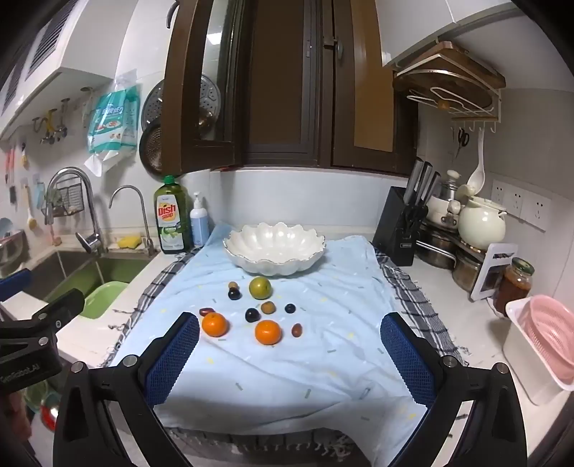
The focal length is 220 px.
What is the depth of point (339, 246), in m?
0.718
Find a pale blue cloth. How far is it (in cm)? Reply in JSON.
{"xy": [335, 377], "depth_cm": 28.3}
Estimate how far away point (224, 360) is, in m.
0.304
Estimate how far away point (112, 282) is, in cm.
66.4
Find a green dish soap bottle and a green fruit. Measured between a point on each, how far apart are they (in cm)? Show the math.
Green dish soap bottle: pixel (172, 222), depth ≈ 61.6 cm
Green fruit: pixel (260, 287), depth ≈ 45.6 cm
Offset in the image plane ≈ 34.4 cm
Depth offset = 61.6 - 45.6 = 16.0 cm
Straight-line distance = sqrt(offset in the image plane^2 + depth offset^2) = sqrt(34.4^2 + 16.0^2) = 37.9 cm
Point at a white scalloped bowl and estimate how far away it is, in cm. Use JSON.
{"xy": [268, 250], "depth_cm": 68.8}
